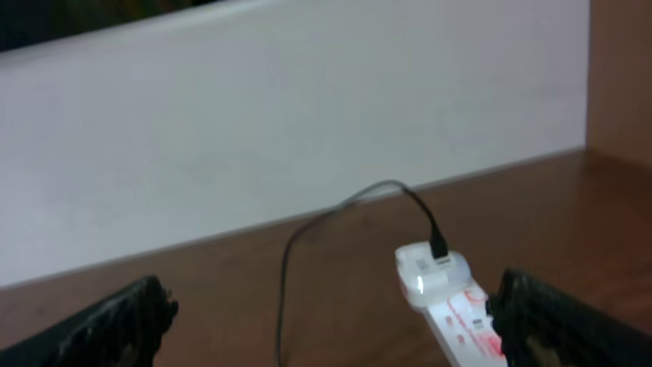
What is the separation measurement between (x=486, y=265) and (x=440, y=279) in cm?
11.5

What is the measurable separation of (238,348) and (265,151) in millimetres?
315

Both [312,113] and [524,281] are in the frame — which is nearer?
[524,281]

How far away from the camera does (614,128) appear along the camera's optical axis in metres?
0.565

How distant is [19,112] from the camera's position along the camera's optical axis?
51.5 cm

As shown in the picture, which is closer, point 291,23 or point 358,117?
point 291,23

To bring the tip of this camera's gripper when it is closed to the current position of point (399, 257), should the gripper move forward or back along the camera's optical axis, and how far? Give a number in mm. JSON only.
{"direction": "forward", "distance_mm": 312}

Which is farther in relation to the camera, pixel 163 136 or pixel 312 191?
pixel 312 191

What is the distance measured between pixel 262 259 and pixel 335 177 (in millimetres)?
195

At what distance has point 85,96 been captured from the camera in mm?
516

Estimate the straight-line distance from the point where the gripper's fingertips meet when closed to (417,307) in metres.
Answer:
0.310

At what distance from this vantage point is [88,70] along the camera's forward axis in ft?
1.654

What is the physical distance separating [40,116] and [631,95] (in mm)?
939

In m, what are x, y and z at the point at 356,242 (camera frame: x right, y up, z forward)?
(0.052, -0.093, 0.514)

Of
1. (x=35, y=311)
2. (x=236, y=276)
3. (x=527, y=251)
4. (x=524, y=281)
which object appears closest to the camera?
(x=524, y=281)

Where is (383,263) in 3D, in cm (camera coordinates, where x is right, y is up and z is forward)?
(8.3, -11.2, 45.2)

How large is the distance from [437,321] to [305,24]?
1.480ft

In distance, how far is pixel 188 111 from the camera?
0.538 metres

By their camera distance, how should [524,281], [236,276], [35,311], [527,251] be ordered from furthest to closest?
[35,311]
[236,276]
[527,251]
[524,281]

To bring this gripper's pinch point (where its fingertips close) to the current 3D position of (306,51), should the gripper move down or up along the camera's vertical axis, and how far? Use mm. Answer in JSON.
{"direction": "up", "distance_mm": 243}

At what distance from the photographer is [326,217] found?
605mm

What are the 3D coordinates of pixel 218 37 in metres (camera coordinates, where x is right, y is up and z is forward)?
(-0.161, 0.223, 0.507)

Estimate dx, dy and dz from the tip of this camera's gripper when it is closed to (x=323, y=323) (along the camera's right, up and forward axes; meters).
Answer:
(0.001, -0.127, 0.283)

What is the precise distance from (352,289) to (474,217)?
0.224 meters

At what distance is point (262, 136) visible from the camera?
0.565 metres

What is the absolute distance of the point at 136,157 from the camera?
0.554 meters

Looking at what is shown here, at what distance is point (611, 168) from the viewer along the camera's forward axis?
0.543 metres
